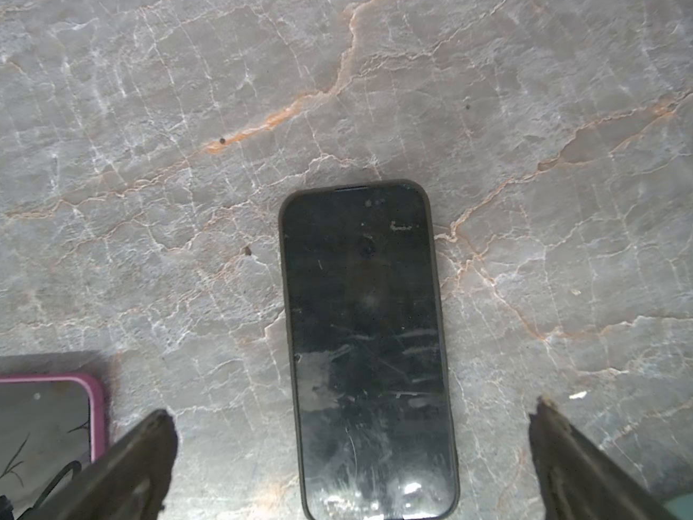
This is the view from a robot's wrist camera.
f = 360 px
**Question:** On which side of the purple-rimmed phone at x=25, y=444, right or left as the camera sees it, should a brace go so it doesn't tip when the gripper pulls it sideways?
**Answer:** right

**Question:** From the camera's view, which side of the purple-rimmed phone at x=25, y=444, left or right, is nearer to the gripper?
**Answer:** right

